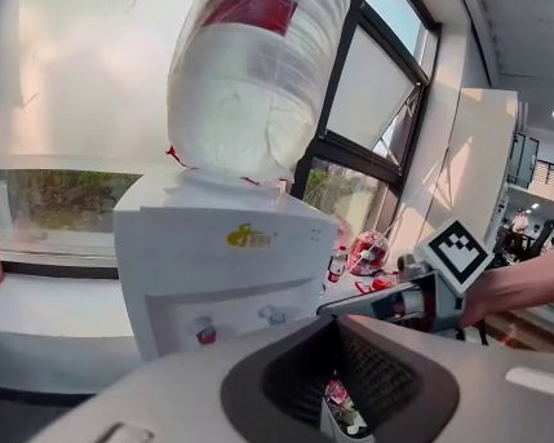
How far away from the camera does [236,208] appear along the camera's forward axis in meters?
0.22

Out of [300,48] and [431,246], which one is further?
[300,48]

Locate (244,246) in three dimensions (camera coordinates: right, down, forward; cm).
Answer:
(-3.9, 2.9, 23.6)

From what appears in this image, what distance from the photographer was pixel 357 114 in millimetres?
1025

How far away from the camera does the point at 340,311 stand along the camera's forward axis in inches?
7.06

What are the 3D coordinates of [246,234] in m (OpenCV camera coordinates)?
(-0.036, 0.015, 0.232)

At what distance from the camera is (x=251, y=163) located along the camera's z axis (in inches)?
9.86

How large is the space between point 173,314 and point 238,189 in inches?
7.20

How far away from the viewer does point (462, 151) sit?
2.827ft

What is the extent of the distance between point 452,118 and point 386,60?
0.62 m

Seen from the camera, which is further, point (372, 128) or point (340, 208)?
point (340, 208)

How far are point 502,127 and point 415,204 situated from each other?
819 mm

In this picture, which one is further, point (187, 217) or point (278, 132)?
point (278, 132)

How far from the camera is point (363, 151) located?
1.00 m

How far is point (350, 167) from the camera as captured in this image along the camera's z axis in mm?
1008

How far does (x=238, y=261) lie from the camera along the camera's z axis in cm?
24.0

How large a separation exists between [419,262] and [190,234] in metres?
0.25

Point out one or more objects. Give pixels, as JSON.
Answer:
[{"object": "small sachet", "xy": [337, 393]}]
